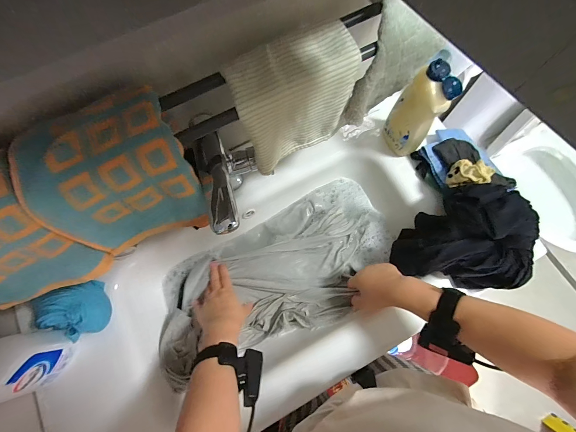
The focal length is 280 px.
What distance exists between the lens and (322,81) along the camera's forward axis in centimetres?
33.5

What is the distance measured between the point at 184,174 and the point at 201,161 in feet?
0.169

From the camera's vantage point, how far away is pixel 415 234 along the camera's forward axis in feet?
1.700

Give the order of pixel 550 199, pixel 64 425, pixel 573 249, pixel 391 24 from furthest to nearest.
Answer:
1. pixel 550 199
2. pixel 573 249
3. pixel 64 425
4. pixel 391 24

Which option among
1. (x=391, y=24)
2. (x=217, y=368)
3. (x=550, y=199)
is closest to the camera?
(x=391, y=24)

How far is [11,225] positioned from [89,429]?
0.389m

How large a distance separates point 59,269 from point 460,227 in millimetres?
583

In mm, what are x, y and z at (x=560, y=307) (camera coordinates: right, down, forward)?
(1182, 397, 1210)

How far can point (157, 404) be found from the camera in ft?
1.601

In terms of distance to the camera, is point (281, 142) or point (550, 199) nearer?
point (281, 142)

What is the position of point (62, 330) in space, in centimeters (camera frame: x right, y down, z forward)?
(-36.3, 18.5, 45.0)

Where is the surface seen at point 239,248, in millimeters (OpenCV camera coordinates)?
(-104, 72, 605)

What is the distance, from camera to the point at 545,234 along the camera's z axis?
3.339 feet

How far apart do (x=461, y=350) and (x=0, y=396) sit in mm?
610

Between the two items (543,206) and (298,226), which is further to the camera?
(543,206)

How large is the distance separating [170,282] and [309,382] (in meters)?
0.337

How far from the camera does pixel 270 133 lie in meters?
0.365

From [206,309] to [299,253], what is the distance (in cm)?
21.0

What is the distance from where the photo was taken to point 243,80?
317 mm

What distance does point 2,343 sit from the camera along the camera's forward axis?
38.0 cm

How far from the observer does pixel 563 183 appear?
3.201ft

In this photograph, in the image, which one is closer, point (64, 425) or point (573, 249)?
point (64, 425)

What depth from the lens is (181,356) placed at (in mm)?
524
